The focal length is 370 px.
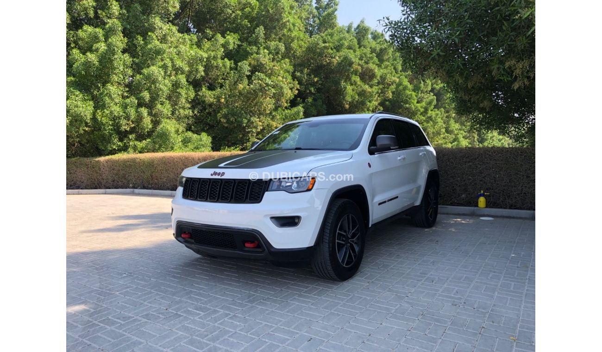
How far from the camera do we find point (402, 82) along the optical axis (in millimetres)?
32938

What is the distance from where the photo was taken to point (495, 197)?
8375 millimetres

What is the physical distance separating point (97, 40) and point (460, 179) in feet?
50.3

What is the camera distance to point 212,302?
11.9ft

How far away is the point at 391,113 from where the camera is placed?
231 inches

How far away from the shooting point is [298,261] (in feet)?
12.4

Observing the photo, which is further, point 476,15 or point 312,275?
point 476,15

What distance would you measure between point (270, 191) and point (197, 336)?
139 cm

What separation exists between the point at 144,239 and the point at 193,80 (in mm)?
15944

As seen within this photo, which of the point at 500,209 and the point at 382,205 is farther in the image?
the point at 500,209

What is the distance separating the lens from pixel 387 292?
3.79 m

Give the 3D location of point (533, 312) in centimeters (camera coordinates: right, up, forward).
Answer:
(207, -122, 333)

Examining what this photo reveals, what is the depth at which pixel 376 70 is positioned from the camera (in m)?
28.8

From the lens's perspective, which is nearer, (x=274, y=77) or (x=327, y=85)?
(x=274, y=77)

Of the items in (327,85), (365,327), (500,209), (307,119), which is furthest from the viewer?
(327,85)

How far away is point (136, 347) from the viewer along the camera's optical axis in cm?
284

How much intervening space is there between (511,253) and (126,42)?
59.1 ft

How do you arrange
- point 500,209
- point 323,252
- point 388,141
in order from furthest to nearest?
point 500,209 > point 388,141 > point 323,252

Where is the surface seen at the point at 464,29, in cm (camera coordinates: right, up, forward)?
(253, 226, 579)

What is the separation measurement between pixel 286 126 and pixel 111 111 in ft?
39.1

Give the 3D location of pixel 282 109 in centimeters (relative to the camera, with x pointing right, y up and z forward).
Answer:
(-112, 400, 2234)

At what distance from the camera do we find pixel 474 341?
9.31 ft

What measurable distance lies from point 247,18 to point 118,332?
23872 millimetres
